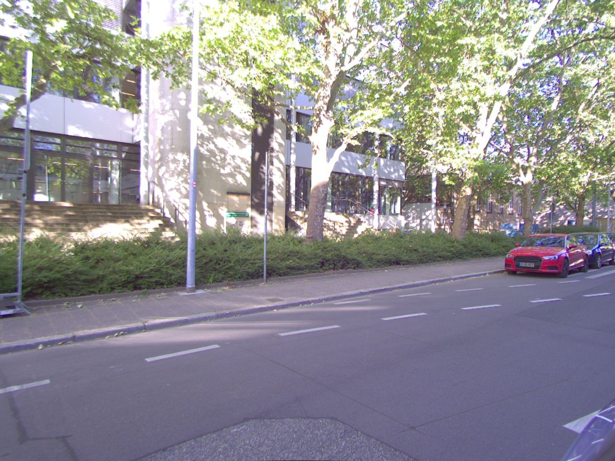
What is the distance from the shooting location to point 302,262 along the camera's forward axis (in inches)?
420

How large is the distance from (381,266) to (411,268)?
45.2 inches

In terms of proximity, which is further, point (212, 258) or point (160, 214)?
point (160, 214)

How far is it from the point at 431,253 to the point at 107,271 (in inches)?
452

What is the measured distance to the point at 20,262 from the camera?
6.79 metres

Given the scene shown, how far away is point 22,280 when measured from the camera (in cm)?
654

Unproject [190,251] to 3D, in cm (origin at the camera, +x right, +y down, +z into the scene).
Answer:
(-254, 42, 821)

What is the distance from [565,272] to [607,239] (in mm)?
5958

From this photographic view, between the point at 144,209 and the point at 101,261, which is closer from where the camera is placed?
the point at 101,261

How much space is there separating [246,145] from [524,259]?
12691 millimetres

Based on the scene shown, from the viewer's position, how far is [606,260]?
16.0m

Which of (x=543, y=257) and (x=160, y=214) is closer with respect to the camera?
(x=543, y=257)

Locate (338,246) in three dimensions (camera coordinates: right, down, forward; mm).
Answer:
(937, 471, 11782)

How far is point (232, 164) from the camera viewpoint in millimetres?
18101

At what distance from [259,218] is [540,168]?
18201mm

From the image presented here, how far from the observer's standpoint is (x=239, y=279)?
9318 mm

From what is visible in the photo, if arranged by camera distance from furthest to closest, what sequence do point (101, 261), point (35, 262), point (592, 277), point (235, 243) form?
point (592, 277), point (235, 243), point (101, 261), point (35, 262)

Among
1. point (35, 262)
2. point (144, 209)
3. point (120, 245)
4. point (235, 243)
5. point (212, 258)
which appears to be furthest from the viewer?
point (144, 209)

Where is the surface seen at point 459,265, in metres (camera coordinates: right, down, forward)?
(5.74, 1.28, 14.50)

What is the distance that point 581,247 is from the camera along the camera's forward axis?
44.4ft

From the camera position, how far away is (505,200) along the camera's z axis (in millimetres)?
47882

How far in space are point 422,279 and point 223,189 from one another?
10432 millimetres

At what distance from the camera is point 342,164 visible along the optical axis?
1172 inches
